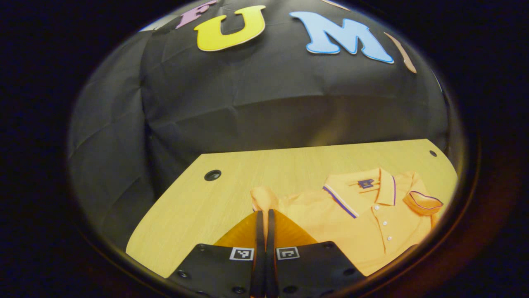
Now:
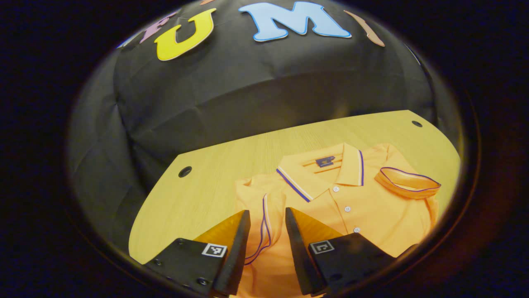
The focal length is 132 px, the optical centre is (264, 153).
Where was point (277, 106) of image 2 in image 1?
[319, 123]
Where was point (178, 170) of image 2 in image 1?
[204, 172]
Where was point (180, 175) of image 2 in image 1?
[206, 178]
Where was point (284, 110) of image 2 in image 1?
[324, 127]
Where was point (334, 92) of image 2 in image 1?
[370, 117]
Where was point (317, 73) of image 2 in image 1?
[359, 96]
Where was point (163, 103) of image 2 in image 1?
[195, 96]
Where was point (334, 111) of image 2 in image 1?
[368, 134]
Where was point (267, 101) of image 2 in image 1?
[310, 116]
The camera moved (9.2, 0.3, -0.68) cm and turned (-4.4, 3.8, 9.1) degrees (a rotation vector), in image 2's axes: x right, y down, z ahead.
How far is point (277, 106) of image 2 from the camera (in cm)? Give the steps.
Same point in image 1: (319, 123)
Lens distortion: too large to triangulate
Estimated depth ~ 42.6 cm
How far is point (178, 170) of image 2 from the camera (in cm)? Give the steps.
Same point in image 1: (204, 172)
Lens distortion: too large to triangulate
Estimated depth ~ 39.8 cm
